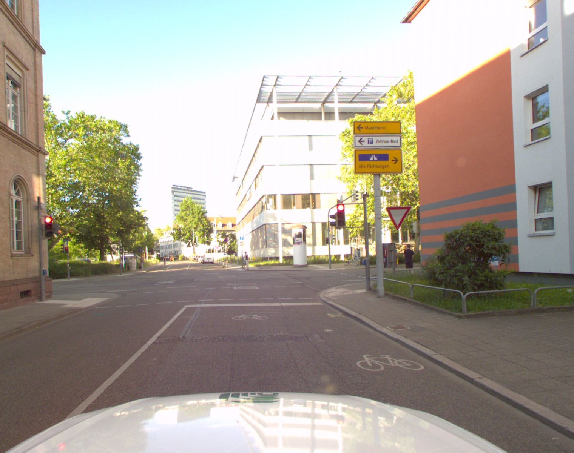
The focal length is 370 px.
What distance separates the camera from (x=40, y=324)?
28.1ft

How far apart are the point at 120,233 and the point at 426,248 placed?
3793cm

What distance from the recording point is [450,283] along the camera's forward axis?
32.0ft

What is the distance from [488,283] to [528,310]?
3.51ft

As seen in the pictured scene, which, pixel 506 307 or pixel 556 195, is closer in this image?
pixel 506 307

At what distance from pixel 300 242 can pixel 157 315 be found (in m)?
27.8

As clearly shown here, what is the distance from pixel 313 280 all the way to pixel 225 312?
35.9 feet

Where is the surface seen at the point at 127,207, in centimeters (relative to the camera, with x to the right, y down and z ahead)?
(-1604, -188, 3513)

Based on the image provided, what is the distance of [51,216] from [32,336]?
7.27 m

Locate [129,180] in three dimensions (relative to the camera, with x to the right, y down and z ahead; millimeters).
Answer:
(-14659, -4196, 32648)

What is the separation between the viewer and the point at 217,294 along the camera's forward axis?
1369cm

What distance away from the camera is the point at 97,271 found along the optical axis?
109 ft

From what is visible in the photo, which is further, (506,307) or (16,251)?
(16,251)

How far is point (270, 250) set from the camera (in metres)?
47.0

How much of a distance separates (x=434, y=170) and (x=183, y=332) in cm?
1386

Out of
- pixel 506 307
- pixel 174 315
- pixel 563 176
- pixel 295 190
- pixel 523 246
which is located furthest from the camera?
pixel 295 190

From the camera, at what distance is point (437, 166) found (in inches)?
664

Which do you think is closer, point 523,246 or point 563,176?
point 563,176

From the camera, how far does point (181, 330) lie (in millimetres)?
7035

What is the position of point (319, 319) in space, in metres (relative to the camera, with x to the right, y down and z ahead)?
(0.73, 2.20, 8.74)

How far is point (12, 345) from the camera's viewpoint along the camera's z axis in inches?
257

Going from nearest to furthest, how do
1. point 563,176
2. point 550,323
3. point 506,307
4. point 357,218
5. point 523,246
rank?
point 550,323
point 506,307
point 563,176
point 523,246
point 357,218

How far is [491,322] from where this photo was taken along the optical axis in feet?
24.3
